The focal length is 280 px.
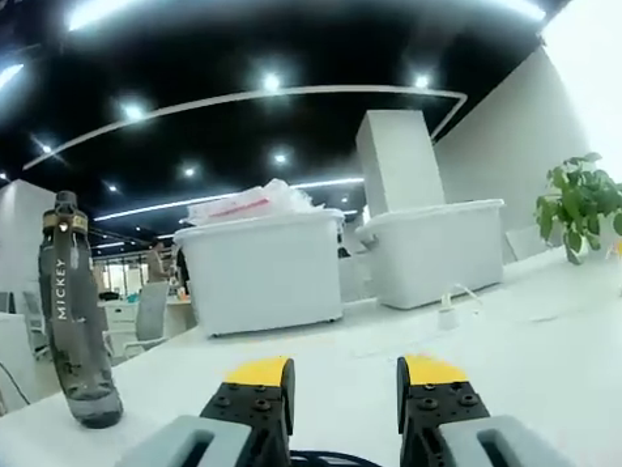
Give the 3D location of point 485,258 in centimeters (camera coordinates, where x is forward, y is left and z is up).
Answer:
(63.8, -47.0, -7.2)

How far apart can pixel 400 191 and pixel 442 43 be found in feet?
5.60

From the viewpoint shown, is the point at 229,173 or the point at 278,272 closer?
the point at 278,272

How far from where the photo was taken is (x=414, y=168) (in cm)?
292.1

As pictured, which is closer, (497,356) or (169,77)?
(497,356)

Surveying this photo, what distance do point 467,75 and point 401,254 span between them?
10.271 ft

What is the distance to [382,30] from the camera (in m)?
2.01

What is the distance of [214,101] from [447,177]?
3.66 metres

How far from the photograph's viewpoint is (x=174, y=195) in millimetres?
4930

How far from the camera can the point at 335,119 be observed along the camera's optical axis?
11.581 ft

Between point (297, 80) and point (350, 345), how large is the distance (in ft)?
9.66

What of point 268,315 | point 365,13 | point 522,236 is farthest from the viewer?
point 365,13

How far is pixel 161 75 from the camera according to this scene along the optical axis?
7.346ft

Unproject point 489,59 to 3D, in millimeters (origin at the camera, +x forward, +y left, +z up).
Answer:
(2138, -1930, 1963)

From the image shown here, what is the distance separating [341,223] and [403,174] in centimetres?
245.5

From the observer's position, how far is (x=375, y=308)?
2.547 ft

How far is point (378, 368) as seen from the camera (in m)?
0.31

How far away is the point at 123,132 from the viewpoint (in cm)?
294.5

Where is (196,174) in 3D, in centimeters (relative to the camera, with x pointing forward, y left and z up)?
(442.2, 200.6, 98.9)

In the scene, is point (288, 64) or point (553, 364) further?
point (288, 64)

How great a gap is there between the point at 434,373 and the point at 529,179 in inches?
128.21

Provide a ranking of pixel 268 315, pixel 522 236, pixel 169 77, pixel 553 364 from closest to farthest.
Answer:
1. pixel 553 364
2. pixel 268 315
3. pixel 522 236
4. pixel 169 77

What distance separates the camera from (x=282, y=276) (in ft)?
2.13
